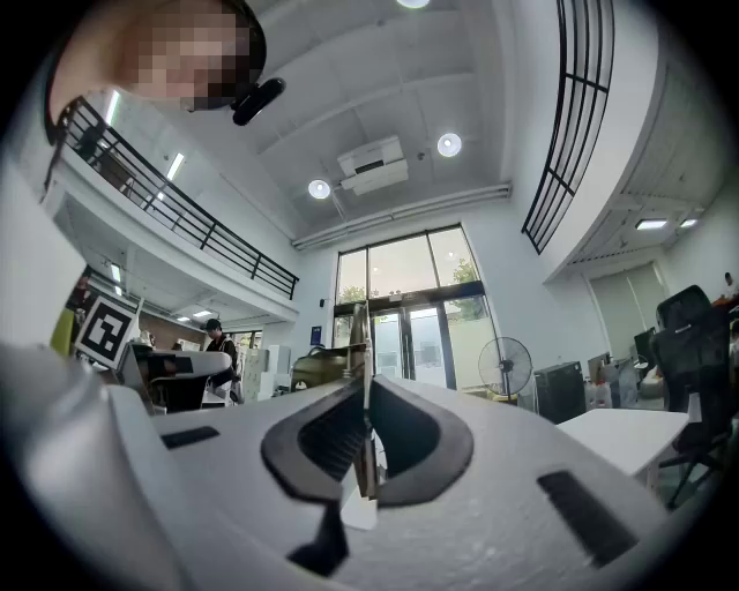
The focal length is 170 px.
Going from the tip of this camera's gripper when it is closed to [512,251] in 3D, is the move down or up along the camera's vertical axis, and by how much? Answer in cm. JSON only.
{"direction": "up", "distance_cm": 91.1}

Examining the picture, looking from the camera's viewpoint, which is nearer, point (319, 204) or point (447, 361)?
point (447, 361)

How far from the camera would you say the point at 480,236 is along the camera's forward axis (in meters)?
3.623

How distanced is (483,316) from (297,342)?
447.4 centimetres

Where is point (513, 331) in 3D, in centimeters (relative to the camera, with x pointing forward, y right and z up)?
(264.1, 261.5, -77.4)

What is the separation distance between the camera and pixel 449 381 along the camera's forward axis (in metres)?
2.964

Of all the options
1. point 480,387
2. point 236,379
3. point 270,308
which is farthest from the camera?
point 270,308

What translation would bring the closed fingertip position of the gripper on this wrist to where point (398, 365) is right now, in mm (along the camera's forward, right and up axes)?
(3362, 588, -1537)

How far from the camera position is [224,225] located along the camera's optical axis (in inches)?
118.94

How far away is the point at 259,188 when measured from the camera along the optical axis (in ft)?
13.124

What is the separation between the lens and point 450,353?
124.66 inches

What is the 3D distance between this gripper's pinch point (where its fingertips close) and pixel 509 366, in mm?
2810

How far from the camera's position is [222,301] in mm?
3786

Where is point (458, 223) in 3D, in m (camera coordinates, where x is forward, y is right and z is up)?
(4.215, 2.350, 1.790)

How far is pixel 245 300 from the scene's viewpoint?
330.5 cm

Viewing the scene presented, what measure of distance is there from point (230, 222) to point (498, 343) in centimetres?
576.5

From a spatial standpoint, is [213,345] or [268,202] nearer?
[213,345]

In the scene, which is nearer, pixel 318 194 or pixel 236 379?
pixel 236 379

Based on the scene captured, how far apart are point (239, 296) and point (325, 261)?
2.575 m

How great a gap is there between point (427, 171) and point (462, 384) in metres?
5.217

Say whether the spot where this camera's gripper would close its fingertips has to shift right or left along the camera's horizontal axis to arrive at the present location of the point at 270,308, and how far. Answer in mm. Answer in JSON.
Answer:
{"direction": "left", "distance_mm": 2488}

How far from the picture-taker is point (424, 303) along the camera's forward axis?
3.731 meters

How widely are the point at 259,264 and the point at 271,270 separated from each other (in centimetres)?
36.8

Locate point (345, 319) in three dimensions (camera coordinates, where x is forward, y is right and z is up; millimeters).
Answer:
(4416, -658, -754)

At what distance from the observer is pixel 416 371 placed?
10.790 ft

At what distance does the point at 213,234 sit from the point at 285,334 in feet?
10.181

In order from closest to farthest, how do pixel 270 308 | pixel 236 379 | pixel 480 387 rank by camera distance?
1. pixel 236 379
2. pixel 480 387
3. pixel 270 308
